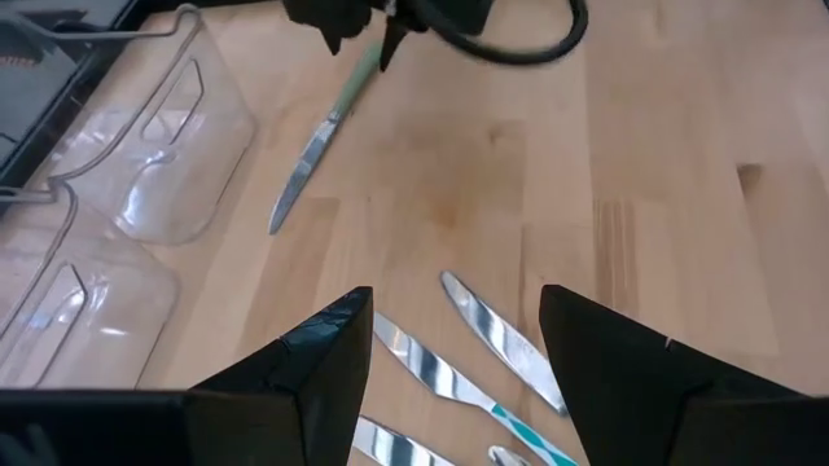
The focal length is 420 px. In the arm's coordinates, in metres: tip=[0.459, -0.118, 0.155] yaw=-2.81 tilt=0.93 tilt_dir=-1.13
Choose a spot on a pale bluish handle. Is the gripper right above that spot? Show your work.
Pale bluish handle: at (534, 439)
Spot straight below the gripper: (475, 415)
Offset right in the picture: about 0.030 m
Offset up in the picture: about -0.014 m
Picture right, in the arm's axes = (cos(yaw), sin(yaw)) = (cos(-2.81), sin(-2.81)) = (-0.946, -0.326)
Picture up, in the arm's axes = (-sin(yaw), cos(yaw)) = (0.326, -0.946)
Move = offset right * picture right + offset up * picture up = 0.030 * (-0.946, -0.326) + (-0.014) * (0.326, -0.946) = (-0.033, 0.003) m
Goal = tip + move = (0.459, -0.118) + (-0.033, 0.003) = (0.426, -0.115) m
Distance to move = sqrt((-0.033)^2 + 0.003^2) = 0.033 m
Lined up (within 0.02 m)? 0.033 >= 0.02, so no
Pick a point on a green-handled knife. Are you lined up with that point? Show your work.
Green-handled knife: at (369, 62)
Spot straight below the gripper: (475, 415)
Offset right in the picture: about -0.080 m
Offset up in the picture: about 0.325 m
Picture right, in the arm's axes = (cos(yaw), sin(yaw)) = (cos(-2.81), sin(-2.81)) = (-0.946, -0.326)
Picture up, in the arm's axes = (-sin(yaw), cos(yaw)) = (0.326, -0.946)
Move = offset right * picture right + offset up * picture up = -0.080 * (-0.946, -0.326) + 0.325 * (0.326, -0.946) = (0.182, -0.281) m
Goal = tip + move = (0.459, -0.118) + (0.182, -0.281) = (0.641, -0.399) m
Distance to move = sqrt(0.182^2 + (-0.281)^2) = 0.335 m
Lined up (within 0.02 m)? 0.335 >= 0.02, so no
